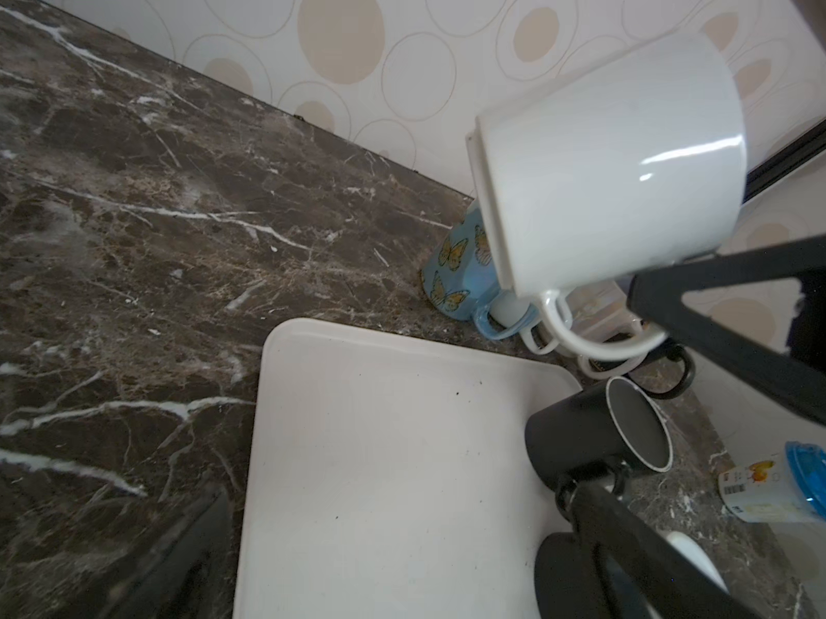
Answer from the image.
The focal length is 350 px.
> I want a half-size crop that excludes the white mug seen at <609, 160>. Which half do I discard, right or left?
right
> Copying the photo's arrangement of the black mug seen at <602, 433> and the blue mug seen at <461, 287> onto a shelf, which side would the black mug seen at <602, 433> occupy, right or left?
right
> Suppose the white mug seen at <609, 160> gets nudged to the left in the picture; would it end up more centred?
yes
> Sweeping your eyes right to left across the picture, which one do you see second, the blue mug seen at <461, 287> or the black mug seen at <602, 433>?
the blue mug
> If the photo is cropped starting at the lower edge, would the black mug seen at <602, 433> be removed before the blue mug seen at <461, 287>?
yes
